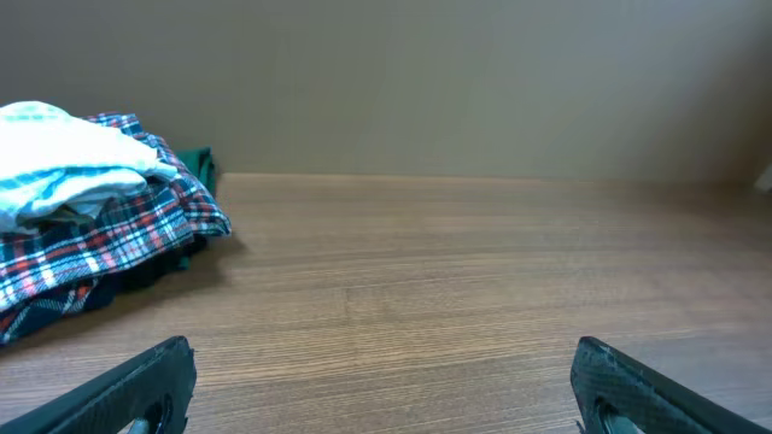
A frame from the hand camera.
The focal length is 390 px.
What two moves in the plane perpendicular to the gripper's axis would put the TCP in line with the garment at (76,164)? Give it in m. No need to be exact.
In the gripper's frame, pointing the fingers straight at the garment at (76,164) calls for a shift of 0.24 metres to the left and 0.02 metres down.
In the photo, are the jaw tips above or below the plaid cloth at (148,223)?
In the photo, the jaw tips are below the plaid cloth at (148,223).
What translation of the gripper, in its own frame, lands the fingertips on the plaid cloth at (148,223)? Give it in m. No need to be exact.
The hand-frame displacement from the fingertips to the plaid cloth at (148,223) is 0.20 metres to the left, 0.07 metres down and 0.21 metres forward.
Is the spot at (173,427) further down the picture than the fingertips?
Yes.
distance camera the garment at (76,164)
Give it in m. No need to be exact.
Roughly 0.30 metres from the viewpoint.
